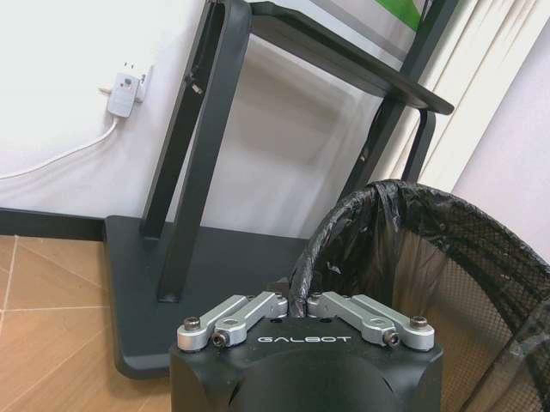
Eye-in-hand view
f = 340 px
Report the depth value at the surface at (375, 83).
Around 27.8 in
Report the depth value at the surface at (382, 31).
Around 36.8 in
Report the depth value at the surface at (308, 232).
Around 46.1 in
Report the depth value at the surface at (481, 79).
Around 39.6 in
